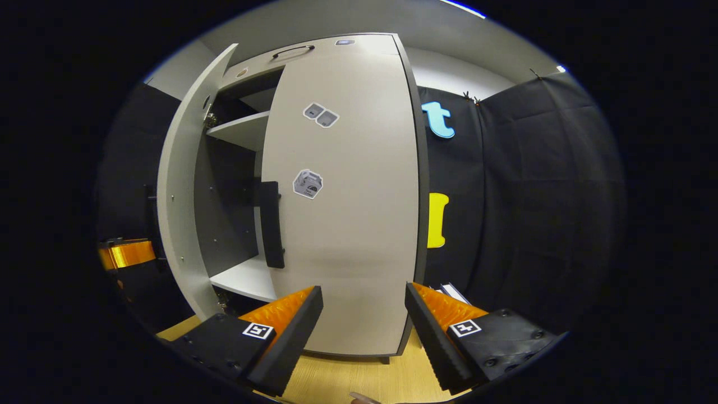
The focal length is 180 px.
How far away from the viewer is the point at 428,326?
76 mm

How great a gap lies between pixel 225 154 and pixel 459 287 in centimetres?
136.9

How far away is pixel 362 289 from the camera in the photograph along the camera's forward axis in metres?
0.269

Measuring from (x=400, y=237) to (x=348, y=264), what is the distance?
0.093 metres

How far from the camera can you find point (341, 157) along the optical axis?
9.99 inches

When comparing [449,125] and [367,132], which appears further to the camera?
[449,125]

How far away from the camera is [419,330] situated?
0.288ft

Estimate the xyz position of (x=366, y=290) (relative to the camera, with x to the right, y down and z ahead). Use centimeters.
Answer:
(1.1, 15.8, 26.9)

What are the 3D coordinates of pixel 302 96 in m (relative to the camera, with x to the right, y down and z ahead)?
(-0.101, -0.220, 0.247)

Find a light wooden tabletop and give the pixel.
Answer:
(348, 381)

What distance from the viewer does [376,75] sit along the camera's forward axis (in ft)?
0.793

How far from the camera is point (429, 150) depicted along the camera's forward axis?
33.17 inches

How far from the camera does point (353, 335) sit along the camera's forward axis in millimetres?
281

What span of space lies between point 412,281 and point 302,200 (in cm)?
23.3

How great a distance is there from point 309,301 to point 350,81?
357 millimetres

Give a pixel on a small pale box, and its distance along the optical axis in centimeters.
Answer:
[455, 293], 45.2 centimeters

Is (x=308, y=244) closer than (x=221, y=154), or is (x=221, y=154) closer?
(x=308, y=244)

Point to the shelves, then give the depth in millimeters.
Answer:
(246,278), 376 millimeters

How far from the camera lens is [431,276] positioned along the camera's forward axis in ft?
2.933

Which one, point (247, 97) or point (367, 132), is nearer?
point (367, 132)
